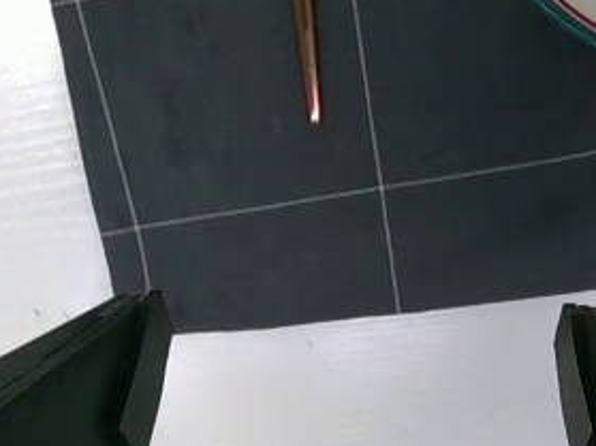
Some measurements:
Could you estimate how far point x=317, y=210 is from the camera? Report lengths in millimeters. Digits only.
327
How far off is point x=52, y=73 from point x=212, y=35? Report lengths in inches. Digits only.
2.4
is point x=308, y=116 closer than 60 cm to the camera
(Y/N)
Y.
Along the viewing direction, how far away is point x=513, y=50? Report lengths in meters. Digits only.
0.299
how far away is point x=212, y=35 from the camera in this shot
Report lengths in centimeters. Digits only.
30.7
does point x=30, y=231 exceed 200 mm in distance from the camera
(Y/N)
Y.
